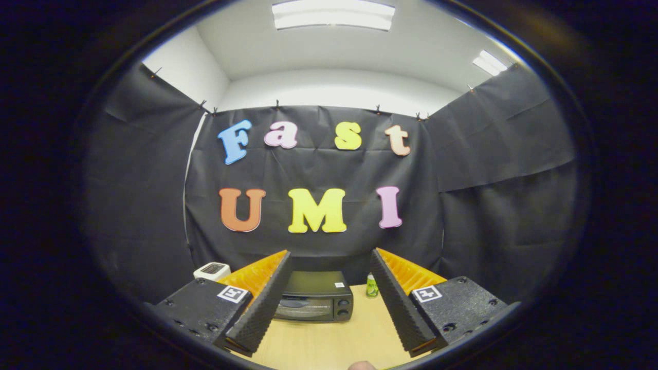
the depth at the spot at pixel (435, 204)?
107 centimeters
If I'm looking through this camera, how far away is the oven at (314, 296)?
42 centimeters
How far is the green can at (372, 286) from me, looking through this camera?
61 centimeters
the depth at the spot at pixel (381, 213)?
103 centimeters
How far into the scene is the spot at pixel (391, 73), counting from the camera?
214 centimeters
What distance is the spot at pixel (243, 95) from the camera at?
181 centimeters
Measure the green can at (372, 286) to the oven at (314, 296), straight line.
32 centimeters
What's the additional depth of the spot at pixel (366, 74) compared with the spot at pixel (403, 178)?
92 centimeters
